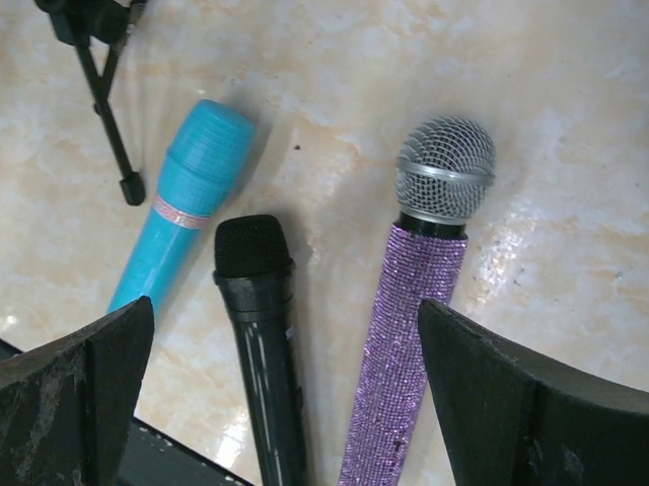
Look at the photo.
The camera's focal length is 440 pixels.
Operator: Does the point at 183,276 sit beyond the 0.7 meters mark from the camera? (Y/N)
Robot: N
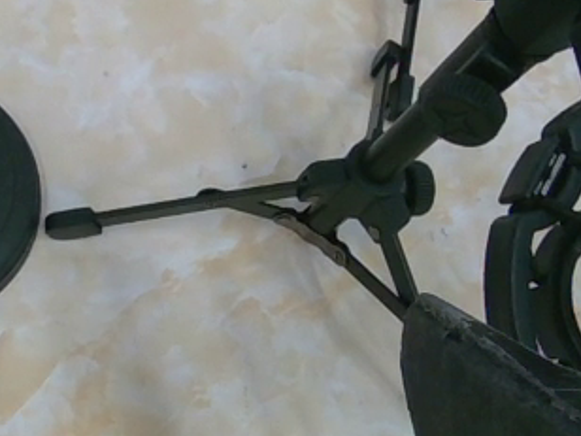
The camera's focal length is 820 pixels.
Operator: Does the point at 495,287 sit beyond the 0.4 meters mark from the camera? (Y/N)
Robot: N
